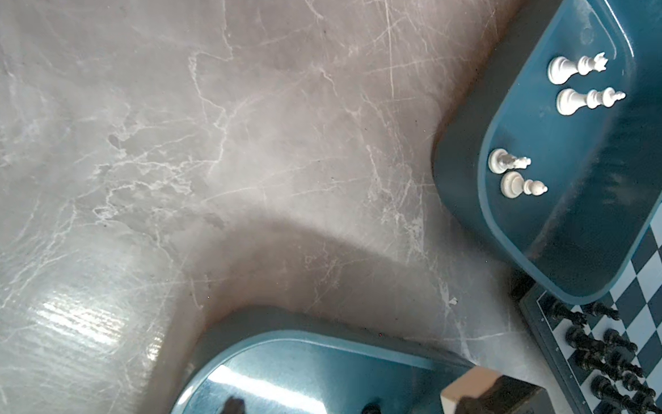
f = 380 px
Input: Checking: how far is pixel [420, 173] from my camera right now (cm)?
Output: Approximately 27.7 cm.
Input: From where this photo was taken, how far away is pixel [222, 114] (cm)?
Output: Depth: 22.7 cm.
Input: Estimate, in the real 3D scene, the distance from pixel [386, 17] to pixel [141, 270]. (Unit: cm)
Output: Close to 21.1 cm.
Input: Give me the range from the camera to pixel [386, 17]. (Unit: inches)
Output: 9.9 in or so.
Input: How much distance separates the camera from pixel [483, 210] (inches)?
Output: Somewhere near 8.5 in.
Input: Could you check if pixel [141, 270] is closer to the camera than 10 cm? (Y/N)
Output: N
